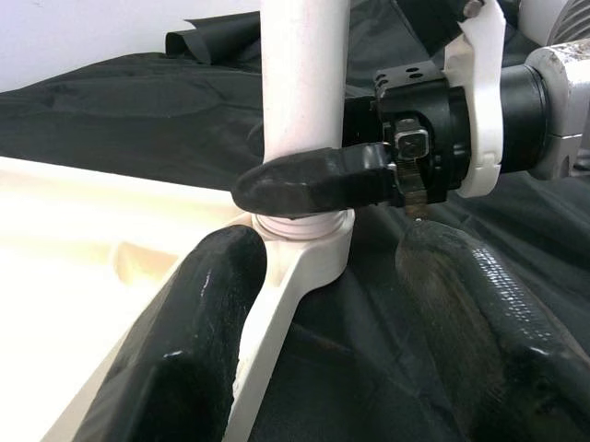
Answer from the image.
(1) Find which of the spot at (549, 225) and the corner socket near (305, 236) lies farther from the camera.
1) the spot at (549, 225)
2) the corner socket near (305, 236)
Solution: 1
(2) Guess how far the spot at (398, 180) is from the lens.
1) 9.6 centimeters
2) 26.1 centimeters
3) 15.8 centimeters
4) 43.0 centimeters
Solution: 3
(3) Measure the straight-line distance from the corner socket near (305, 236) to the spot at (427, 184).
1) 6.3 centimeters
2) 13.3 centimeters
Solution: 1
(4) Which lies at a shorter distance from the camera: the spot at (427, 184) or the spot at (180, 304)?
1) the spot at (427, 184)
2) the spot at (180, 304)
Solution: 2
